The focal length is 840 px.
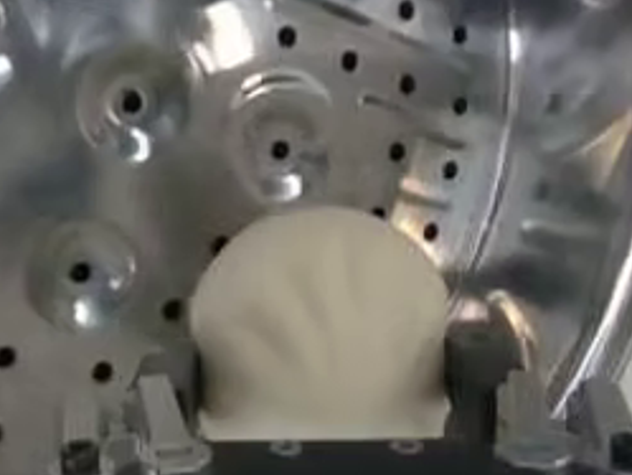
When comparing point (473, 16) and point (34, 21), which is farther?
point (473, 16)

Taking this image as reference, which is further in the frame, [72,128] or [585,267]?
[585,267]

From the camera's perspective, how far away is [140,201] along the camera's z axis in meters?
0.25

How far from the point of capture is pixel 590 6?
0.858ft

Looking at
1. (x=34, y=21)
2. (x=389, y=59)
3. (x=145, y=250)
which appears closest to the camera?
(x=34, y=21)

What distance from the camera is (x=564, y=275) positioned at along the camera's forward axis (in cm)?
27.8

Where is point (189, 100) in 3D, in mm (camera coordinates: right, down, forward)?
(-39, -42, 250)

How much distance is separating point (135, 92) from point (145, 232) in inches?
1.67

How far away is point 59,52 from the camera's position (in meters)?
0.23

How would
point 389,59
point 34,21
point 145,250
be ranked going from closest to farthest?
point 34,21 → point 145,250 → point 389,59

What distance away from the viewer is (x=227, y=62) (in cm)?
25.3

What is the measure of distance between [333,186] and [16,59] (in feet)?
0.36

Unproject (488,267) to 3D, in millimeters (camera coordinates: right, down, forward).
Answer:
(62, 10, 304)

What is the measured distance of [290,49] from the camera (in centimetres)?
26.3

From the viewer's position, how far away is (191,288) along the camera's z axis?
0.870ft

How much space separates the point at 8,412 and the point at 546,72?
0.670 feet

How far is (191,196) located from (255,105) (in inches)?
1.37

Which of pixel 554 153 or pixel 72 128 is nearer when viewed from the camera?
pixel 72 128

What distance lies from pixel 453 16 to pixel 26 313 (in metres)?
0.17

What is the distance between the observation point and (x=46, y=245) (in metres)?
0.24

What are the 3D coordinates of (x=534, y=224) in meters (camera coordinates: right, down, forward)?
(0.075, -0.005, 0.292)

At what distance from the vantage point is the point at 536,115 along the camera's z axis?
291mm
